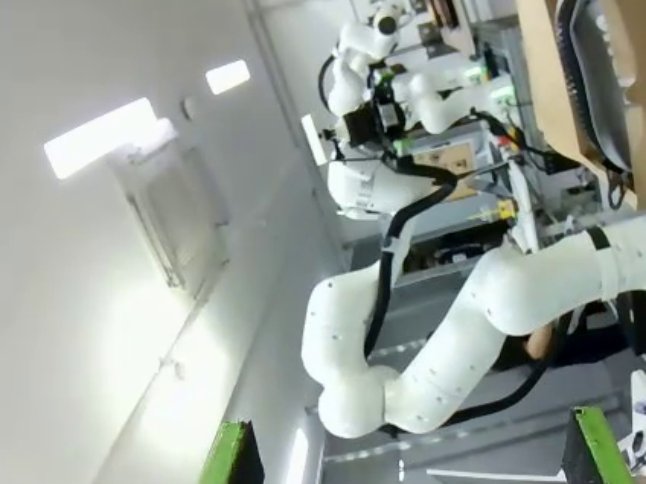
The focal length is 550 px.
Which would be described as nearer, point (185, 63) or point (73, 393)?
point (73, 393)

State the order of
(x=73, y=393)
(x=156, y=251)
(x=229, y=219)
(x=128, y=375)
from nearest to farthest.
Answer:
1. (x=73, y=393)
2. (x=128, y=375)
3. (x=156, y=251)
4. (x=229, y=219)

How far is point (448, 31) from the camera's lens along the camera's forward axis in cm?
247.0

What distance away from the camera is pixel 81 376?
203.7 cm

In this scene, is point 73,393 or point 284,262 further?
point 284,262

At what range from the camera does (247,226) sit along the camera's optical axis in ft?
13.20

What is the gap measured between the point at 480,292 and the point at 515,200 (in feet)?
6.11

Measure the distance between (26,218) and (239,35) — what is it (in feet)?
11.69

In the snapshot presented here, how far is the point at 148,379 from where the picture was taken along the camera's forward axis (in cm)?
243.2

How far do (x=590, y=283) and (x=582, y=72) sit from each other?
0.40 meters

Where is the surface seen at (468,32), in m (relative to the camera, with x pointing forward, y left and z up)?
(2.085, -0.568, 0.855)

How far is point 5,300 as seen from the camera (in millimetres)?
1779

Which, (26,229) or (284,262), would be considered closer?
(26,229)

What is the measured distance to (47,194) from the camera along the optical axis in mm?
2148

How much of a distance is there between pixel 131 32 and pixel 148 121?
602 mm

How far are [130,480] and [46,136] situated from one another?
4.958 feet

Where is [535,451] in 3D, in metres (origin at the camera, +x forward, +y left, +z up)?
(3.459, -1.461, -1.445)

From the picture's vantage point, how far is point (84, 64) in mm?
2596

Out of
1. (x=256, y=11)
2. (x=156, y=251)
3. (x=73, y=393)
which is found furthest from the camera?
(x=256, y=11)

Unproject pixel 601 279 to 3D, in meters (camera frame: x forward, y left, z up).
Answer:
(0.767, -0.419, -0.052)

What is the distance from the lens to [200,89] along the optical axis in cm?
389.3

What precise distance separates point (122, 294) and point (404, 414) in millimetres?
1929

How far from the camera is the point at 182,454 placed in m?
2.48
